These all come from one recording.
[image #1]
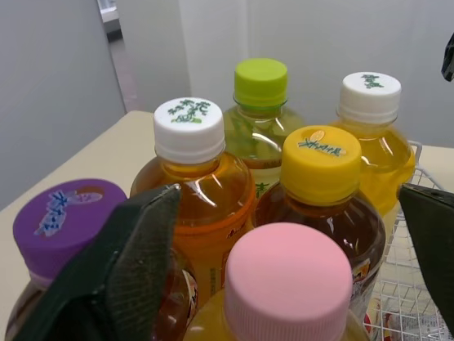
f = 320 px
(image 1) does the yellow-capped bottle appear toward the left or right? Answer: right
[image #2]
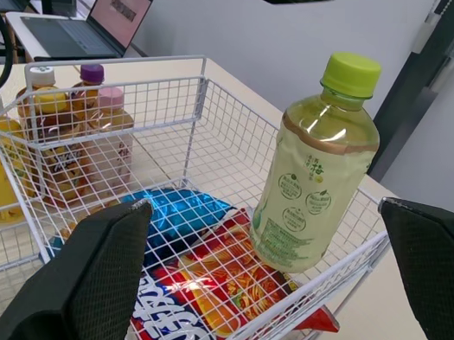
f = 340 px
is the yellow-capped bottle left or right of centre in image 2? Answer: right
